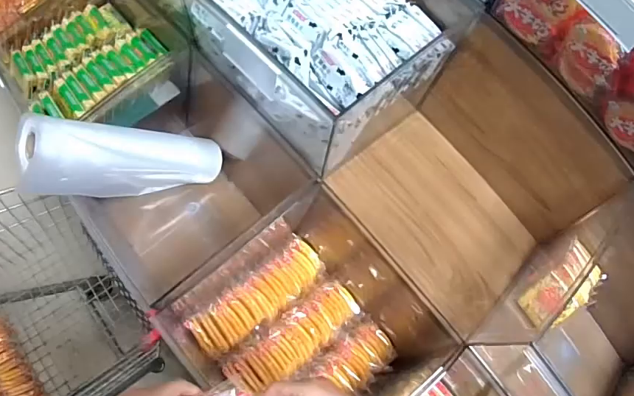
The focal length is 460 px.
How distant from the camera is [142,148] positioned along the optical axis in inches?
25.07

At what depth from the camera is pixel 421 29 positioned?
23.71 inches

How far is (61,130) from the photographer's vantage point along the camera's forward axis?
20.19 inches

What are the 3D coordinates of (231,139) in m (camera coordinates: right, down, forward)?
(-0.154, -0.107, 0.810)

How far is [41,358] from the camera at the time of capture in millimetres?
758

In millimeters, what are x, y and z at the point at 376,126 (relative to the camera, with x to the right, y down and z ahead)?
(93, -110, 699)

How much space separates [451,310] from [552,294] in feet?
0.532

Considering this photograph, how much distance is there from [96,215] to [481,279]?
62.0 centimetres

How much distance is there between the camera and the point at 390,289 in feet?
2.469

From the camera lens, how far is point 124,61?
0.706m

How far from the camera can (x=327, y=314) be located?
2.331 ft

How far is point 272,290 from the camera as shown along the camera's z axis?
2.313ft

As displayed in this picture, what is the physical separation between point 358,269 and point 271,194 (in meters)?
0.217

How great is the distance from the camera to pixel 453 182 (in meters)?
0.697

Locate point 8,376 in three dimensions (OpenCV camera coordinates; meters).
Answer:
(-0.573, 0.348, 0.666)

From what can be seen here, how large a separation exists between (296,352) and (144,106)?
489 mm
